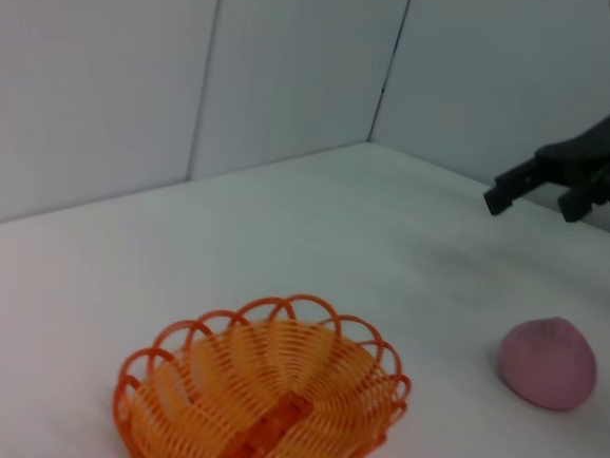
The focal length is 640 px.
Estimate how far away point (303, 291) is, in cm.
48.7
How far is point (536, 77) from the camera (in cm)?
83.1
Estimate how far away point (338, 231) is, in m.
0.610
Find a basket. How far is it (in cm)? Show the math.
Pixel: (275, 386)
Edges: (119, 376), (404, 376)
Size in the image = 404 - 119 = 285 px
Physical size ~ 16.1 cm
Distance from the camera = focal length * physical size / size in the image = 640 * 16.1 / 285 = 36.2 cm
